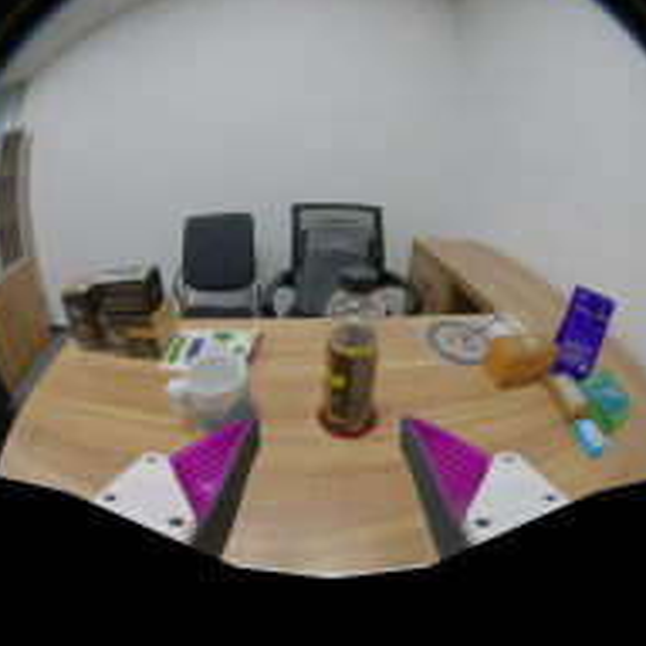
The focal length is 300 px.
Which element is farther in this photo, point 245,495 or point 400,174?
point 400,174

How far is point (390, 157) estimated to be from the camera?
1.474 meters

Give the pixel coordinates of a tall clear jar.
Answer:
(353, 366)

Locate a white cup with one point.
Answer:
(208, 383)

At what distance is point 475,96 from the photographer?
1.182 meters

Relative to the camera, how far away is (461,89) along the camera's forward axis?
1240mm

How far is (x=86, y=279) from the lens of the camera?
1.604 feet

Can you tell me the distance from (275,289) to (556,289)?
116.6 cm

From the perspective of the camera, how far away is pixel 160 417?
39.9cm

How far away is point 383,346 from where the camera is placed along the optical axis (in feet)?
1.948

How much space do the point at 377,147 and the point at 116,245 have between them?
1741 millimetres

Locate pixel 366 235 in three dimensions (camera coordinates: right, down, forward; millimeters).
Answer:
(187, -377, 1221)

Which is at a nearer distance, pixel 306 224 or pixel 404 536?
pixel 404 536

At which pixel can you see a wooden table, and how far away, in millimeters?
[326,492], 320 millimeters

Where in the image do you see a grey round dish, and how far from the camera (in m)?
(461,343), 0.603 m

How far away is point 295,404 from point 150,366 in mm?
300

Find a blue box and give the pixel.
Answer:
[586,329]

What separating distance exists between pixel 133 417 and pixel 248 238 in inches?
45.26

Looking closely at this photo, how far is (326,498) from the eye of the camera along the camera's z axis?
12.30 inches

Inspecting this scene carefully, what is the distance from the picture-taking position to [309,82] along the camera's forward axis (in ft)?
3.960

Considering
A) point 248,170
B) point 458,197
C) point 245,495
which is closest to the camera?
point 245,495

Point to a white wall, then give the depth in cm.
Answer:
[292, 120], 132.0 cm

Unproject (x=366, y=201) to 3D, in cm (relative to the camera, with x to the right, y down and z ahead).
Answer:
(25.2, -70.6, 160.4)
